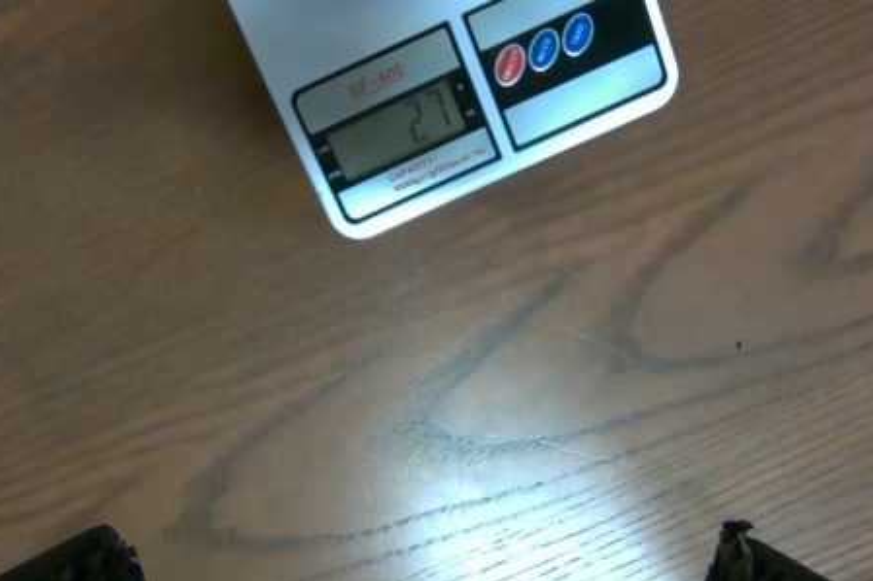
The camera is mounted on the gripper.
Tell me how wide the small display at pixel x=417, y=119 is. Approximately 2.1 centimetres.
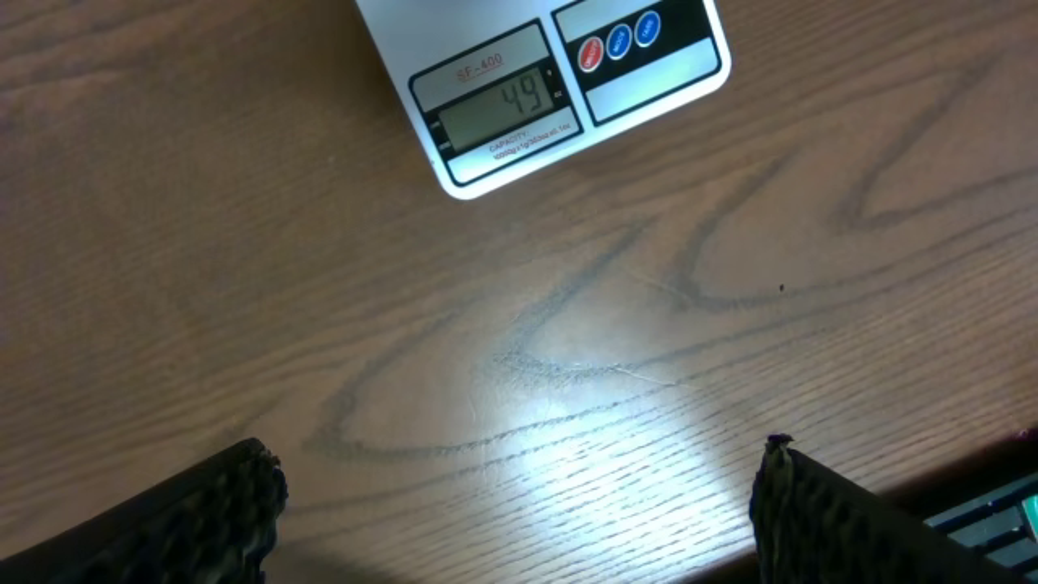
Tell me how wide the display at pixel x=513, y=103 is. Approximately 2.0 centimetres.
